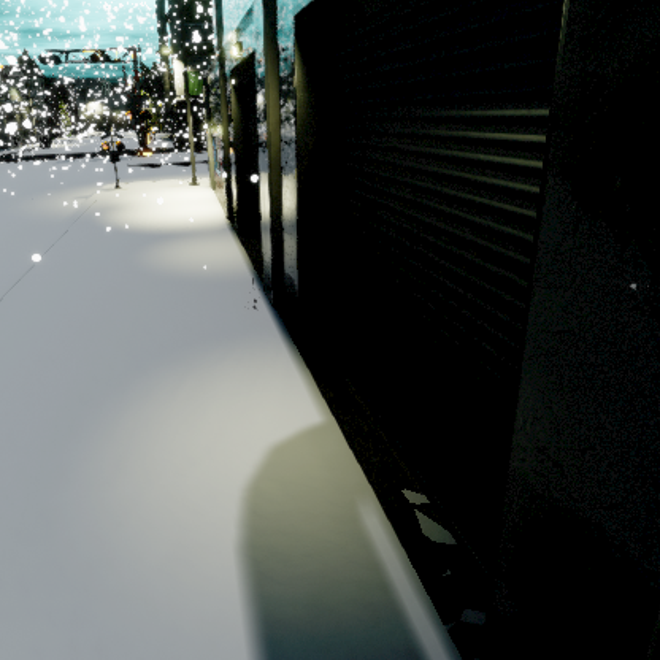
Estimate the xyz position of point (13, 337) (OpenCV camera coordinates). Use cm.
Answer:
(-499, 12, 745)

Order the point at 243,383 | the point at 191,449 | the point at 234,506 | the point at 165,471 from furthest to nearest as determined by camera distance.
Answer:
the point at 243,383
the point at 191,449
the point at 165,471
the point at 234,506

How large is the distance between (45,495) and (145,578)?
1413 millimetres

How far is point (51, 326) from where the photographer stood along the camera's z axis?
309 inches

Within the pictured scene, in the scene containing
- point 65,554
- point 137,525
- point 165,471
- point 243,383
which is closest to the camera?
point 65,554

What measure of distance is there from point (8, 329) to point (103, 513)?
5.03 meters

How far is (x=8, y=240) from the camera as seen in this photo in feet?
47.5

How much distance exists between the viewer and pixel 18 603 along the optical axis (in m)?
3.50

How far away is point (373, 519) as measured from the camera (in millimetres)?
4410

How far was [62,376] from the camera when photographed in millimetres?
6352

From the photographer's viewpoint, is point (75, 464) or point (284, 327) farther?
point (284, 327)

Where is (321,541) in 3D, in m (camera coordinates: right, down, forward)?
(-0.10, 1.62, 4.16)

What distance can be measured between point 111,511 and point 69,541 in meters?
0.40

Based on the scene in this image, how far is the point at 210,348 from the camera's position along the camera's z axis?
7.24 meters

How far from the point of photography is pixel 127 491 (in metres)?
4.53

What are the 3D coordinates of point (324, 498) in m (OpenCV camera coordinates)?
(-0.09, 1.44, 4.59)

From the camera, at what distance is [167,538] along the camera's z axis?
408 centimetres

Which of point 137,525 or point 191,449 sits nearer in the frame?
point 137,525

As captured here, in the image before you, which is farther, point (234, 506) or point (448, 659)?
point (234, 506)

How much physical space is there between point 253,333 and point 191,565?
419 centimetres

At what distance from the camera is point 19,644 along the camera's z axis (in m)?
3.24

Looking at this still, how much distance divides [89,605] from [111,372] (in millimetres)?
3491

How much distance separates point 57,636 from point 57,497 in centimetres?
137
